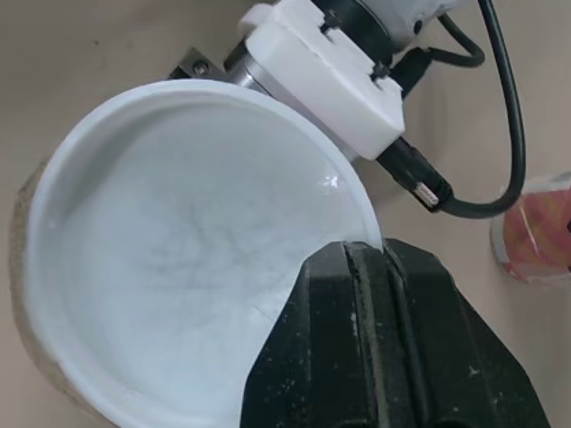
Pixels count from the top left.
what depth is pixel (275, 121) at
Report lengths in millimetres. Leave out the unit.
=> 101
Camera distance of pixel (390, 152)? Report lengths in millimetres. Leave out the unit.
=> 178
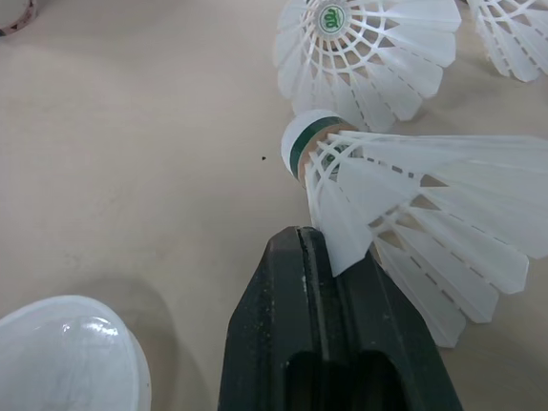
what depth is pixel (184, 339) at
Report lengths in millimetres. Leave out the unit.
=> 106
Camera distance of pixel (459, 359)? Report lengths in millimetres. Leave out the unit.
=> 87
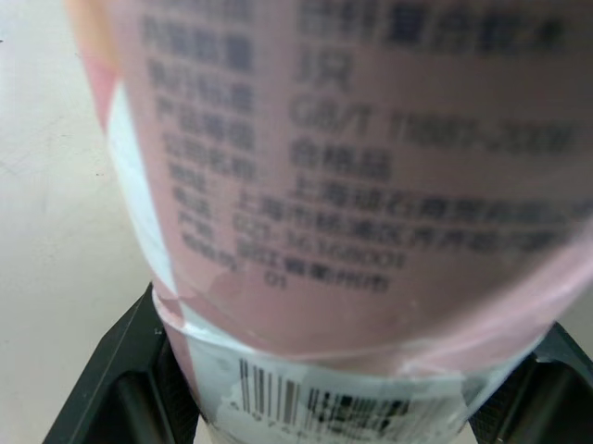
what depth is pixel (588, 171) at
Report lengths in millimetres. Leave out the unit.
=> 42
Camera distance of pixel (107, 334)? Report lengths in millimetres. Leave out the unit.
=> 64
